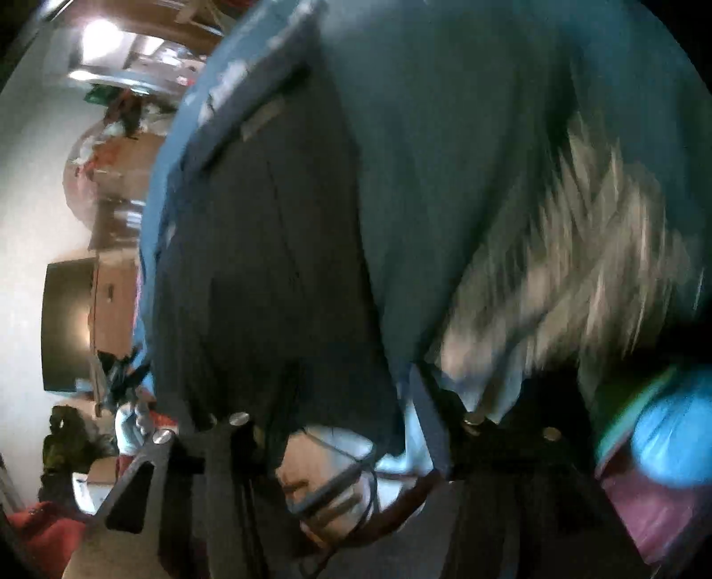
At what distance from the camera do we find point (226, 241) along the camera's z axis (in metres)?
0.249

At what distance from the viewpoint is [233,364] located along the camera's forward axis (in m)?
0.241

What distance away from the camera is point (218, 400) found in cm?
25.6

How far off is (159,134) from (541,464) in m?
2.378

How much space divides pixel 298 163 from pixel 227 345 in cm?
17.9

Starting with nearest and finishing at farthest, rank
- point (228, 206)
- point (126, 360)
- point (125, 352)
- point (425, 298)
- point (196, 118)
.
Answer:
1. point (425, 298)
2. point (228, 206)
3. point (126, 360)
4. point (196, 118)
5. point (125, 352)

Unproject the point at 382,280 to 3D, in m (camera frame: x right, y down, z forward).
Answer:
(0.017, -0.010, 0.158)

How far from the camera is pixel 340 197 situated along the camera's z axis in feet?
0.564

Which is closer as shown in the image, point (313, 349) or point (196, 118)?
point (313, 349)

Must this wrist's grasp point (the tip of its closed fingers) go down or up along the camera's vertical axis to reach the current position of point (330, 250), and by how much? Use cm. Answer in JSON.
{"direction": "up", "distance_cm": 6.7}

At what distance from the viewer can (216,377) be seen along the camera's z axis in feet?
0.844

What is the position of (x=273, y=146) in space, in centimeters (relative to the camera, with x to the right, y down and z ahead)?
(-7.3, -13.7, 21.5)

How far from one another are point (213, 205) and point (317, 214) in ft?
0.580

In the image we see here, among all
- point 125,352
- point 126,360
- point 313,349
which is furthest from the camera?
point 125,352

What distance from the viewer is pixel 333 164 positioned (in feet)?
0.576

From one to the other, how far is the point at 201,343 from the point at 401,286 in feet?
0.777

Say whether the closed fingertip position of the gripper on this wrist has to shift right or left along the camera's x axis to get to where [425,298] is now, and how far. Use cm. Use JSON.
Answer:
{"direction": "right", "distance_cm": 3.6}

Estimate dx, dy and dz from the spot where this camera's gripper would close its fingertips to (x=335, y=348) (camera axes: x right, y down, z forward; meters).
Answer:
(-0.012, -0.003, 0.047)

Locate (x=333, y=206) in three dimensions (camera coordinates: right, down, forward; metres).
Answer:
(-0.013, -0.060, 0.175)

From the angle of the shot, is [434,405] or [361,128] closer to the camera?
[434,405]

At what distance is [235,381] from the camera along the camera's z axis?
0.791 feet

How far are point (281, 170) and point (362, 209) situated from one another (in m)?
0.095

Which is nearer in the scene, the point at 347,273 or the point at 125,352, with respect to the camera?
the point at 347,273

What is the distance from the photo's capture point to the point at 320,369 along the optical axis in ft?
0.605

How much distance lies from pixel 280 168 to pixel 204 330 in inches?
7.32

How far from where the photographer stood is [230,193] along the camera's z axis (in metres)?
0.255

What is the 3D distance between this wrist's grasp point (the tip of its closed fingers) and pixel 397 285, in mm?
54
